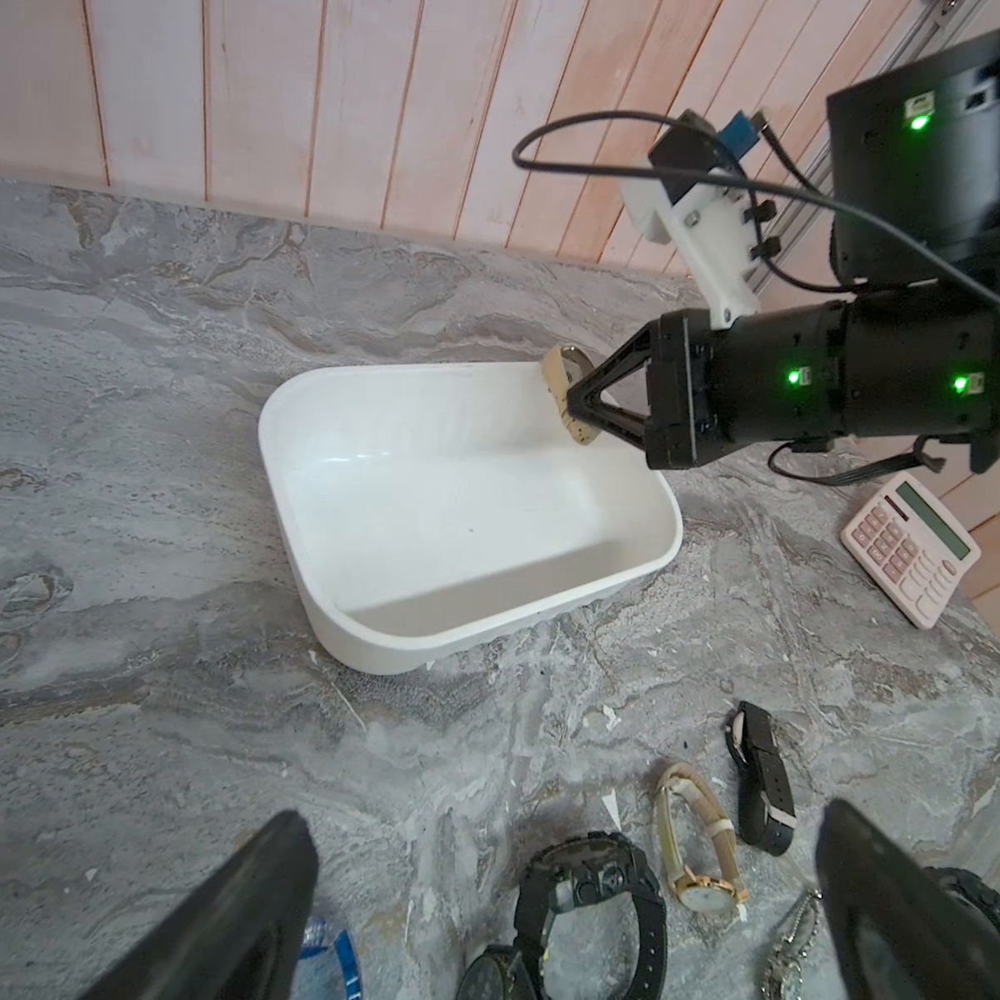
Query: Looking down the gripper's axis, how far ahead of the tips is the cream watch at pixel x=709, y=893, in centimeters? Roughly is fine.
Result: The cream watch at pixel x=709, y=893: 12 cm.
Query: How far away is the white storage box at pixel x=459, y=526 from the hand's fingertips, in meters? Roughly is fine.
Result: Roughly 0.28 m.
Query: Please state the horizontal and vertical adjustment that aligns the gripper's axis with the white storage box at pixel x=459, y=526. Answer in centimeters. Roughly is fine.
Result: Shift 7 cm left and 8 cm down.
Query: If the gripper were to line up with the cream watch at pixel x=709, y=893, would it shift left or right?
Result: I'm going with right.
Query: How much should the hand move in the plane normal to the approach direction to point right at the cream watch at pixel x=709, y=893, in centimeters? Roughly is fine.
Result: Go 8 cm right and 22 cm down.
